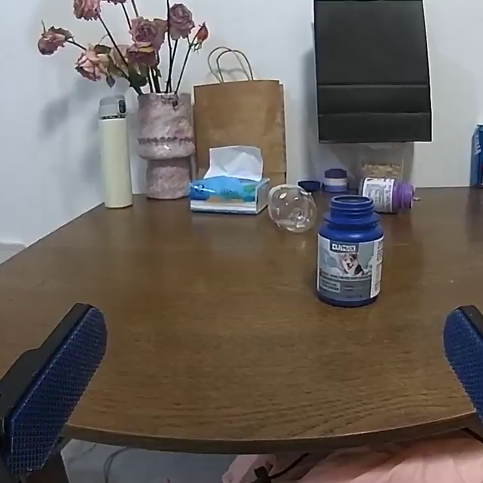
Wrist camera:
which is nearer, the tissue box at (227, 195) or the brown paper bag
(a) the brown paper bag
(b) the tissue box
b
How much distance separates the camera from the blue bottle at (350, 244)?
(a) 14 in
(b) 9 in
a
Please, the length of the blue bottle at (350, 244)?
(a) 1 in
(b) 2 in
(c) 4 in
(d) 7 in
c
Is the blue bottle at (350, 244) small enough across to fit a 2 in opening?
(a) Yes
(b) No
b
